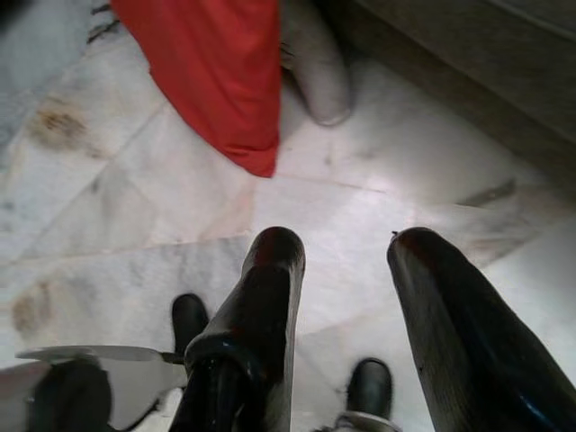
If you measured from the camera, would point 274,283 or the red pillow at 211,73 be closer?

point 274,283

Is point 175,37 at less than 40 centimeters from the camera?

nope

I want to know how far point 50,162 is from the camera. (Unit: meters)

0.840 meters

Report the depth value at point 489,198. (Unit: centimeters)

62.6 centimeters

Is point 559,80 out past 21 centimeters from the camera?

yep

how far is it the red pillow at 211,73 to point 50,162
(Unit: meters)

0.550 meters

